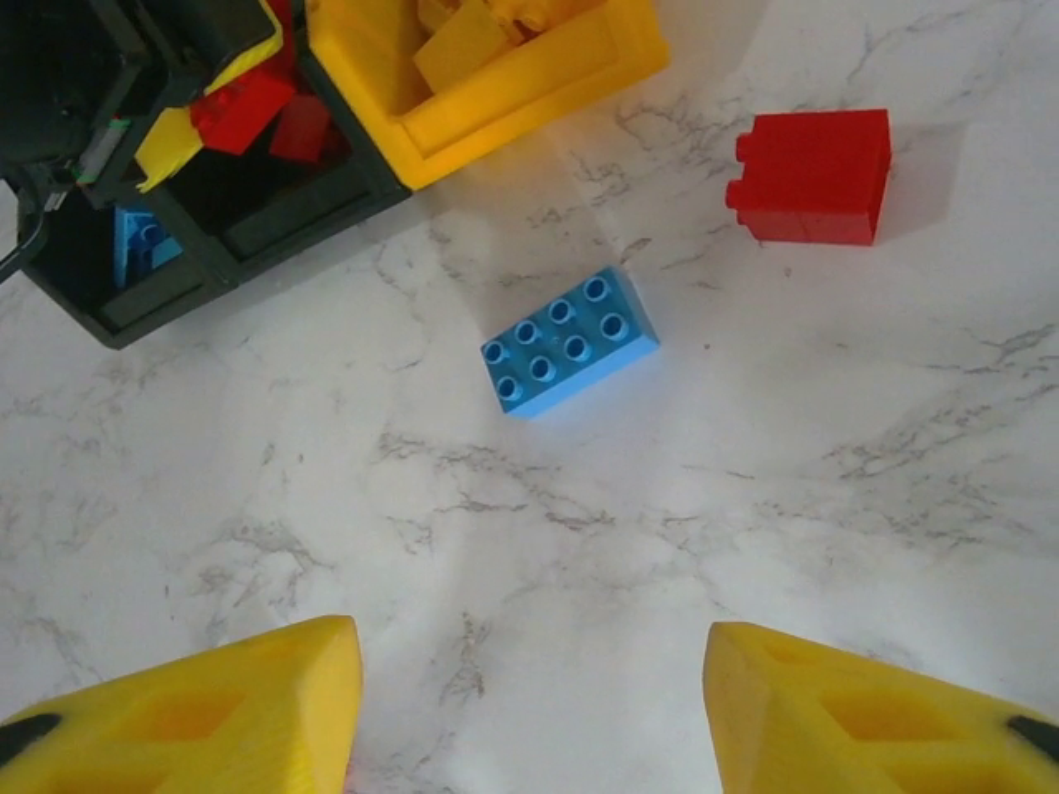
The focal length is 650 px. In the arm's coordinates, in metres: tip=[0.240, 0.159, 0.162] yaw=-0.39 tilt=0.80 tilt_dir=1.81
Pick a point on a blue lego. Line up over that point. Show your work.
Blue lego: pixel (593, 330)
Going straight down, the gripper lands at: (765, 580)
Gap right in the image ≈ -0.051 m
Gap up in the image ≈ 0.089 m
Image right, in the arm's axes = (cos(yaw), sin(yaw)) = (cos(-0.39), sin(-0.39)) = (0.925, -0.380)
Image up, in the arm's axes = (-sin(yaw), cos(yaw)) = (0.380, 0.925)
Move = gap right × image right + gap up × image up = -0.051 × (0.925, -0.380) + 0.089 × (0.380, 0.925) = (-0.013, 0.102) m
New position = tip + move = (0.240, 0.159) + (-0.013, 0.102) = (0.227, 0.261) m
Distance to move = √((-0.013)² + 0.102²) = 0.103 m
Lined up before moving (within 0.02 m)? 0.103 ≥ 0.02, so no
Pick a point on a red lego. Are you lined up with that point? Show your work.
Red lego: pixel (811, 186)
Going straight down, the gripper lands at: (765, 580)
Gap right in the image ≈ 0.029 m
Gap up in the image ≈ 0.119 m
Image right, in the arm's axes = (cos(yaw), sin(yaw)) = (cos(-0.39), sin(-0.39)) = (0.925, -0.380)
Image up, in the arm's axes = (-sin(yaw), cos(yaw)) = (0.380, 0.925)
Move = gap right × image right + gap up × image up = 0.029 × (0.925, -0.380) + 0.119 × (0.380, 0.925) = (0.072, 0.099) m
New position = tip + move = (0.240, 0.159) + (0.072, 0.099) = (0.312, 0.258) m
Distance to move = √(0.072² + 0.099²) = 0.122 m
Lined up (within 0.02 m)? 0.122 ≥ 0.02, so no
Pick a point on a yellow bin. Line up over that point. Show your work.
Yellow bin: pixel (608, 48)
Going straight down, the gripper lands at: (765, 580)
Gap right in the image ≈ -0.032 m
Gap up in the image ≈ 0.186 m
Image right, in the arm's axes = (cos(yaw), sin(yaw)) = (cos(-0.39), sin(-0.39)) = (0.925, -0.380)
Image up, in the arm's axes = (-sin(yaw), cos(yaw)) = (0.380, 0.925)
Move = gap right × image right + gap up × image up = -0.032 × (0.925, -0.380) + 0.186 × (0.380, 0.925) = (0.041, 0.184) m
New position = tip + move = (0.240, 0.159) + (0.041, 0.184) = (0.281, 0.343) m
Distance to move = √(0.041² + 0.184²) = 0.189 m
Lined up before moving (within 0.02 m)? 0.189 ≥ 0.02, so no
